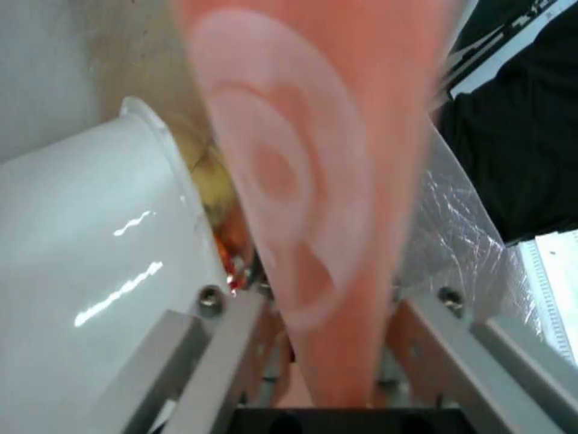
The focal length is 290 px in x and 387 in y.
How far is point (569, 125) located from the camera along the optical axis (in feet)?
1.793

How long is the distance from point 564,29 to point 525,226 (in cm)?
30.5

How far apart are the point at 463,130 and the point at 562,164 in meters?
0.182

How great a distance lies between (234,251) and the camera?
41.7 centimetres

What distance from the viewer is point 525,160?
0.586 meters

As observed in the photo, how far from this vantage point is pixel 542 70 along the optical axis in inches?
23.01

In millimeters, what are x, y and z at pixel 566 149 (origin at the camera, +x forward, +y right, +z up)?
(548, 527, 96)

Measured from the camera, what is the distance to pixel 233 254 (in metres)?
0.420

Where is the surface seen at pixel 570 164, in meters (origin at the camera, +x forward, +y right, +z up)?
(0.545, 0.532, 0.074)

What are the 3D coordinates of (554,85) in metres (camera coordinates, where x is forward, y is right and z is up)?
(0.566, 0.520, 0.194)

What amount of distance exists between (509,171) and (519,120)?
80mm

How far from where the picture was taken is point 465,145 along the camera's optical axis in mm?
657

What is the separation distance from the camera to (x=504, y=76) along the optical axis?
64.6cm

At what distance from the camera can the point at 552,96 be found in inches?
22.30

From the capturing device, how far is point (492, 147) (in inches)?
24.30

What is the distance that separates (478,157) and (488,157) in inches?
0.72
